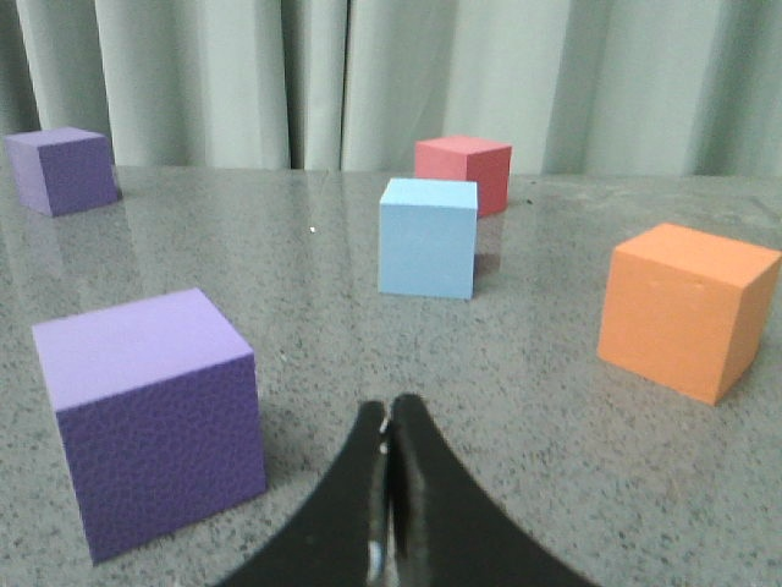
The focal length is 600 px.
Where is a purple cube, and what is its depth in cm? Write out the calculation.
Location: (61, 165)
Endpoints: (54, 130), (68, 211)
Apparent span = √((68 - 54)² + (211 - 130)²) = 82 px
Physical span ≈ 7.4 cm
Distance = focal length × physical span / apparent span = 600 × 7.4 / 82 = 54.1 cm
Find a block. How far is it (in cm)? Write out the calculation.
Location: (688, 292)
Endpoints: (608, 291), (761, 332)
Apparent span = √((761 - 608)² + (332 - 291)²) = 158 px
Physical span ≈ 7.7 cm
Distance = focal length × physical span / apparent span = 600 × 7.7 / 158 = 29.2 cm
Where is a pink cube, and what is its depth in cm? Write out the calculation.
Location: (457, 158)
Endpoints: (416, 171), (507, 178)
Apparent span = √((507 - 416)² + (178 - 171)²) = 91 px
Physical span ≈ 8.2 cm
Distance = focal length × physical span / apparent span = 600 × 8.2 / 91 = 54.1 cm
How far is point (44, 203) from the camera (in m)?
0.509
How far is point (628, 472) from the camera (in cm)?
24.1
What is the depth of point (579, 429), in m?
0.265
